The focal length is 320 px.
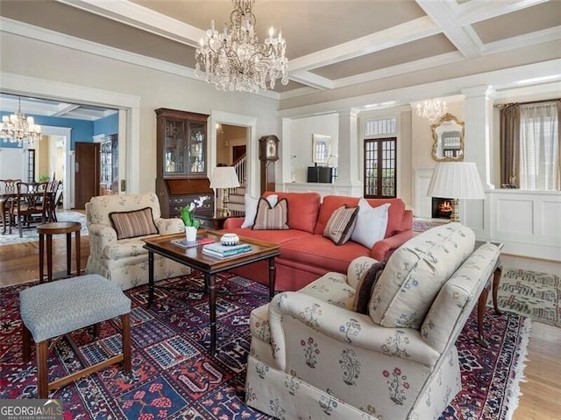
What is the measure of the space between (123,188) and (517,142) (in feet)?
25.5

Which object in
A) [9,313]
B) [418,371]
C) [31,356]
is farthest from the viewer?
[9,313]

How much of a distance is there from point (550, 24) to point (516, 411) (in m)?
4.38

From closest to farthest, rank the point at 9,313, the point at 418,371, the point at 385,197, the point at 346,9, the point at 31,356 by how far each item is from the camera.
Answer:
the point at 418,371 → the point at 31,356 → the point at 9,313 → the point at 346,9 → the point at 385,197

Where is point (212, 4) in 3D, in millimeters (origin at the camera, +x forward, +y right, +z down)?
(3381, -711, -2151)

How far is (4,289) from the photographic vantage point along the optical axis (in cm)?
326

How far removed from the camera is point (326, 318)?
1363 millimetres

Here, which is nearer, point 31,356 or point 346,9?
point 31,356

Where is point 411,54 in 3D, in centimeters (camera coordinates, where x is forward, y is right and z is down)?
(479, 194, -230)

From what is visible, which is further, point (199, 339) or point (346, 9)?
point (346, 9)

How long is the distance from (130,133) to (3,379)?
374 cm

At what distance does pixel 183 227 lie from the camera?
154 inches

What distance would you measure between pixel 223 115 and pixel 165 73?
1221 millimetres

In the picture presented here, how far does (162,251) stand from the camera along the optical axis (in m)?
2.66

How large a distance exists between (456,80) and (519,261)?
8.98ft

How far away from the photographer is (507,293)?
3.21 metres

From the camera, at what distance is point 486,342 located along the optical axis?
2.24 metres

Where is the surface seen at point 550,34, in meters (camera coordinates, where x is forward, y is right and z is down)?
(3.97, 3.31, -2.16)

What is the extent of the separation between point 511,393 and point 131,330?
2480 mm

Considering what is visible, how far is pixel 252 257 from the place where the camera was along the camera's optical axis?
248cm

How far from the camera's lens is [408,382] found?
121cm

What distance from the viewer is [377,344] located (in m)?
1.23
